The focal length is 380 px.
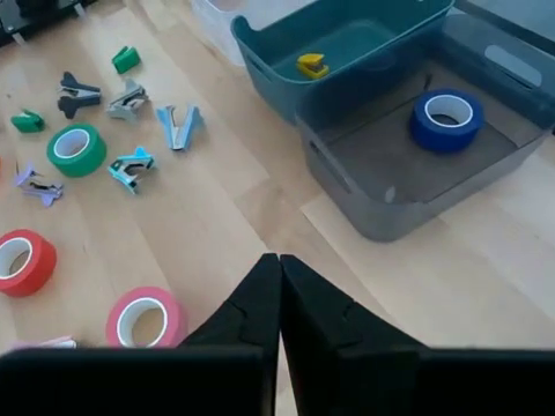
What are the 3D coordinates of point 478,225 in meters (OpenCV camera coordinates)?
(0.174, 0.016, 0.341)

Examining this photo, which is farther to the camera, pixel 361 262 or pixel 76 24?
pixel 76 24

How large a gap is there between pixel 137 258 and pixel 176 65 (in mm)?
281

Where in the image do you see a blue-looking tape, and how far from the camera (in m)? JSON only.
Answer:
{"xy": [446, 119], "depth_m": 0.391}

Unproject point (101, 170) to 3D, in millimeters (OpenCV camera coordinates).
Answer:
(-203, -43, 416)

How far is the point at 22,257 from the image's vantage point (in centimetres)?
36.4

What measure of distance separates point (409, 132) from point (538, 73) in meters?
0.112

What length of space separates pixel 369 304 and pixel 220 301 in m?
0.125

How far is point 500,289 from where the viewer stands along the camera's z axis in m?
0.312

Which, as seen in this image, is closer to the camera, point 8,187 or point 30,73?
point 8,187

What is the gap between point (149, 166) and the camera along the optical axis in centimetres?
39.4

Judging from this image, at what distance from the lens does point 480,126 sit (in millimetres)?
362

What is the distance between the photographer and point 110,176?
41.0 cm

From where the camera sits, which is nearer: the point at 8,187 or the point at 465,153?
the point at 465,153

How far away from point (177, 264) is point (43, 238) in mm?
142

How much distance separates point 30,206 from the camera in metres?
0.399

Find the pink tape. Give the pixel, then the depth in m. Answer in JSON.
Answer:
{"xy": [145, 318], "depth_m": 0.323}

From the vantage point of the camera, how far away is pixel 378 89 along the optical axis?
15.80 inches

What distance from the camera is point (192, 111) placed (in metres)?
0.424
